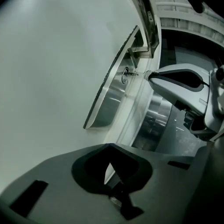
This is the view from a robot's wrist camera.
the keyhole at x=125, y=77 depth value: 13cm
pixel x=117, y=112 depth from viewpoint: 16cm
pixel x=59, y=144 depth value: 7cm
nearer of pixel x=116, y=138 and pixel x=137, y=123: pixel x=116, y=138
pixel x=77, y=105 depth (from camera): 8cm
